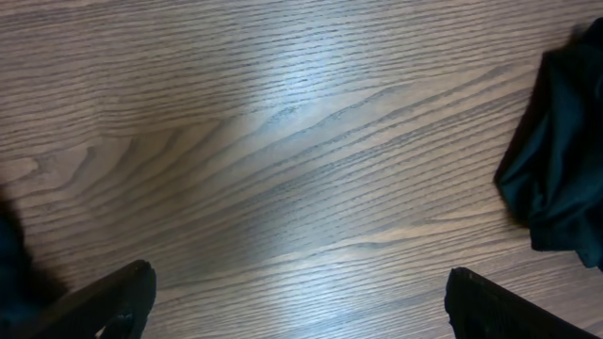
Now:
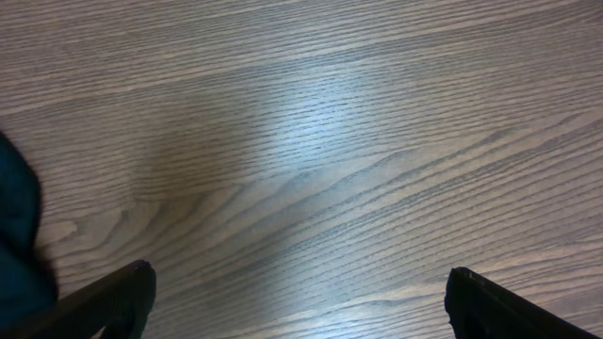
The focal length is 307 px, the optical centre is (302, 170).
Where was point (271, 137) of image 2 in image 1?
[253, 67]
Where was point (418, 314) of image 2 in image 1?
[404, 255]
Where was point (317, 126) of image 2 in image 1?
[304, 55]
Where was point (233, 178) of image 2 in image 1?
[210, 112]
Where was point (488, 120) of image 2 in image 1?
[488, 54]
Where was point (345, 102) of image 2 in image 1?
[335, 28]
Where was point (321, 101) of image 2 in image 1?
[309, 26]
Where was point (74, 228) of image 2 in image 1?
[35, 165]
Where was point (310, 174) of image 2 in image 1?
[295, 109]
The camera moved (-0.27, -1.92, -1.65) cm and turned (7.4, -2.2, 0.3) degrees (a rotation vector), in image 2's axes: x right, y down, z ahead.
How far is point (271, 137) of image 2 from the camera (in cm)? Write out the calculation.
Match in image 1: (253, 67)
Lens distortion: small
Corrected for the turn = (253, 67) rotated by (-7.4, 2.2, -0.3) degrees = (266, 110)
Shift in y = 110 - 137 = -27 px
Pixels from centre = 110 - 170 = -60 px
Depth = (focal length × move down - pixels from centre × move ahead) / shift = (307 × (-1.92) - (-60) × (-1.65)) / (-27) = (-589.44 - 99) / (-27) = -688.44 / (-27) = 25.5 cm
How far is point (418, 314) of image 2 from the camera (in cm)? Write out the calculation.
Match in image 1: (404, 255)
Lens distortion: small
Corrected for the turn = (404, 255) rotated by (-7.4, 2.2, -0.3) degrees = (423, 300)
Shift in y = 300 - 314 = -14 px
Pixels from centre = 300 - 170 = 130 px
Depth = (focal length × move down - pixels from centre × move ahead) / shift = (307 × (-1.92) - 130 × (-1.65)) / (-14) = (-589.44 - (-214.5)) / (-14) = -374.94 / (-14) = 26.8 cm
